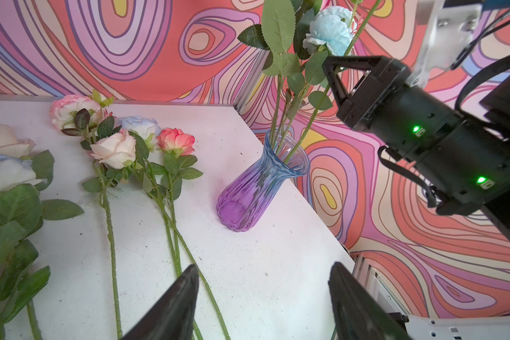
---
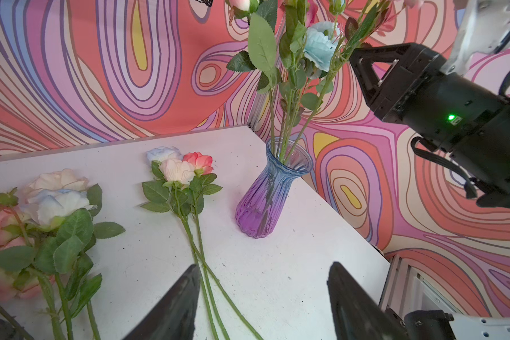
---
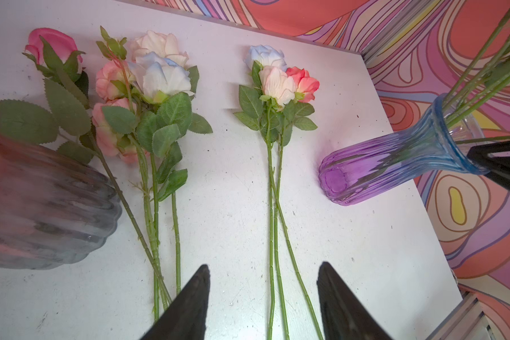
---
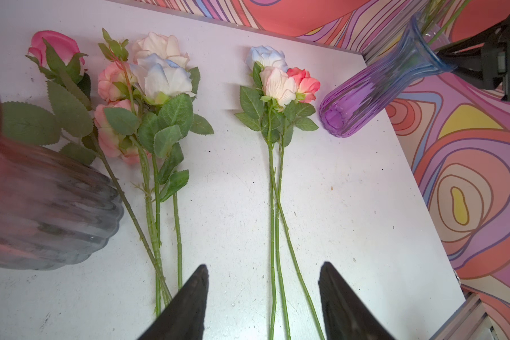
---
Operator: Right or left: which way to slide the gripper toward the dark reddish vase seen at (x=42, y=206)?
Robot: Left.
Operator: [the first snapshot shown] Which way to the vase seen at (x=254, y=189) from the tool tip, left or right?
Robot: Left.
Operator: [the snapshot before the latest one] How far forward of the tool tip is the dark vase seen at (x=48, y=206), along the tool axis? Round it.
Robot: 5 cm.
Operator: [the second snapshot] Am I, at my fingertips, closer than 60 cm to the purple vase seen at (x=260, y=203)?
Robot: Yes.
